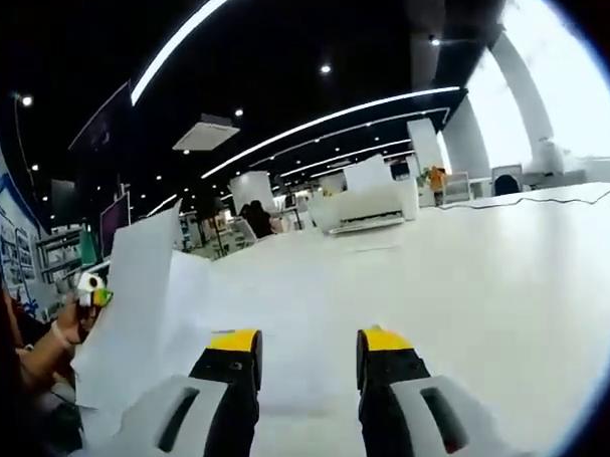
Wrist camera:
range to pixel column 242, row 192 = 519 cm.
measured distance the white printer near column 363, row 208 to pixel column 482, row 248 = 52 cm.
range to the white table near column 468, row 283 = 19 cm.
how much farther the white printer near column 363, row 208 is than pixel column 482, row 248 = 50 cm.
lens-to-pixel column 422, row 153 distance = 459 cm.
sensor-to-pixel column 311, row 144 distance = 543 cm.
